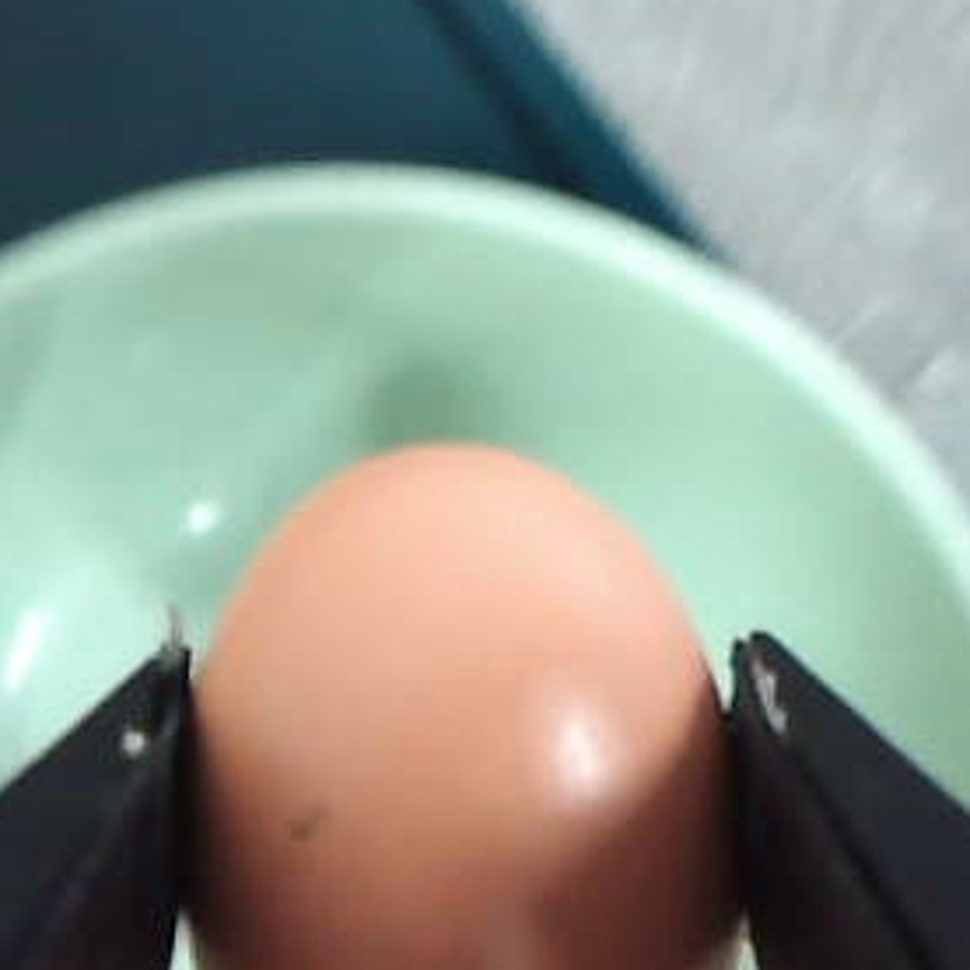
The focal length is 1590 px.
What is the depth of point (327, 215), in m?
0.169
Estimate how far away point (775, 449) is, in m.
0.174
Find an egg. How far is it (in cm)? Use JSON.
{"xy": [467, 926], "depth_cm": 9.6}
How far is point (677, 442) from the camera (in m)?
0.182
